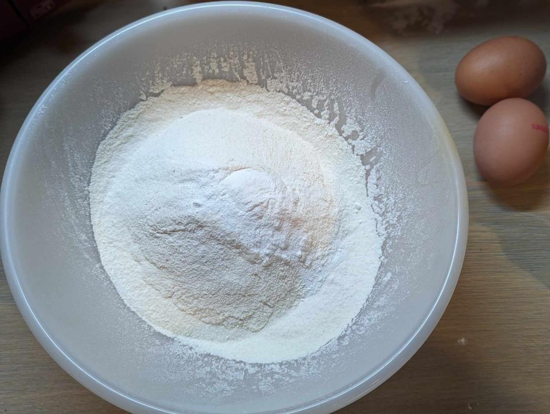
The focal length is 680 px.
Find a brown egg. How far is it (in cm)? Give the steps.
Location: (501, 70)
Endpoints: (456, 83), (544, 58)
Apparent size = √((544 - 456)² + (83 - 58)²) = 91 px
True size ≈ 5.7 cm
Distance from the camera = focal length × true size / apparent size = 680 × 5.7 / 91 = 42.6 cm
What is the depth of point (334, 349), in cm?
38.9
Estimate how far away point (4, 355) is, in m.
0.401
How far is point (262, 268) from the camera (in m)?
0.390
